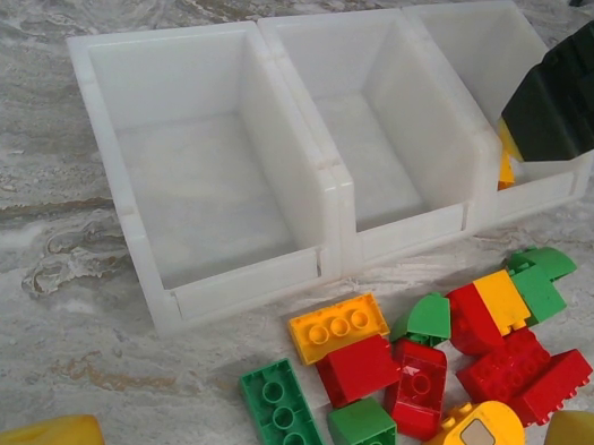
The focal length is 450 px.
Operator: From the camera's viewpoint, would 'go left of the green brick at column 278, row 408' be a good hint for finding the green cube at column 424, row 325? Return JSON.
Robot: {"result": "no"}
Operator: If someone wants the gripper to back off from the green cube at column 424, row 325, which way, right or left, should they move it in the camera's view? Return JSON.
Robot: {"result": "left"}
